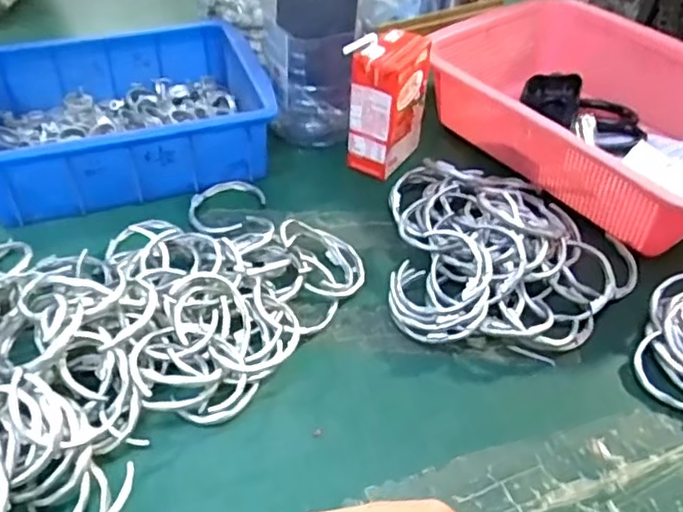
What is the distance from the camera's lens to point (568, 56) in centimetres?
65.7

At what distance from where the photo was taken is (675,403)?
0.401 meters

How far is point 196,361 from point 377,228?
0.632 ft

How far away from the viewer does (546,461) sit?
1.231 feet

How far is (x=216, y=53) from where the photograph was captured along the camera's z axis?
2.006 ft

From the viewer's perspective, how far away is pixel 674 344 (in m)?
0.425

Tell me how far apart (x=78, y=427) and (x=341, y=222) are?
0.255 meters

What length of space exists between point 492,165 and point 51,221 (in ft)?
1.252

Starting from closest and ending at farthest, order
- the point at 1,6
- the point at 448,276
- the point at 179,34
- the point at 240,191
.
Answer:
1. the point at 448,276
2. the point at 240,191
3. the point at 179,34
4. the point at 1,6

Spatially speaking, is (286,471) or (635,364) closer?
(286,471)

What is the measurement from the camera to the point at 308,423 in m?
0.384

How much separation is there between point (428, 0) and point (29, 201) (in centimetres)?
48.4

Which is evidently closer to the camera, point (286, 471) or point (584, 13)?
point (286, 471)

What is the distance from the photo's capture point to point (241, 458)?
36.7cm

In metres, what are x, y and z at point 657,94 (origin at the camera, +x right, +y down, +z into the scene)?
(0.309, -0.158, 0.622)

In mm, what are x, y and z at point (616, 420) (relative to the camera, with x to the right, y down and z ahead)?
(172, 103, 398)

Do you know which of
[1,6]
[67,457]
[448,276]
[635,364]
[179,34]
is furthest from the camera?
[1,6]

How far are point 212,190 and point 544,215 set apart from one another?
0.270m

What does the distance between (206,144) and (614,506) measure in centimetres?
38.0

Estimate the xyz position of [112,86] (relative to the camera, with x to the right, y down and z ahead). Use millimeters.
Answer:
(-220, -163, 599)

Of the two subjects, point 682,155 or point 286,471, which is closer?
point 286,471

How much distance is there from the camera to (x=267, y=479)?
0.360 metres

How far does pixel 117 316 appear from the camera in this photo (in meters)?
0.386
